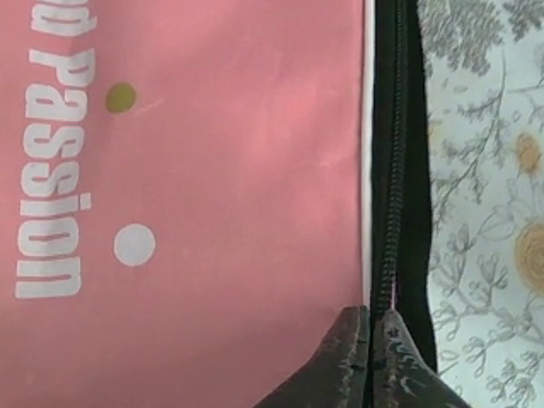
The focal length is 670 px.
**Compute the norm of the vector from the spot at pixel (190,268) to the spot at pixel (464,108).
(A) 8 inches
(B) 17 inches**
(A) 8 inches

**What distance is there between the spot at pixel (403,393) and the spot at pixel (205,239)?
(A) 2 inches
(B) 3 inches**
(B) 3 inches

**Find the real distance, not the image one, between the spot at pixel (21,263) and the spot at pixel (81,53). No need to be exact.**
2 inches

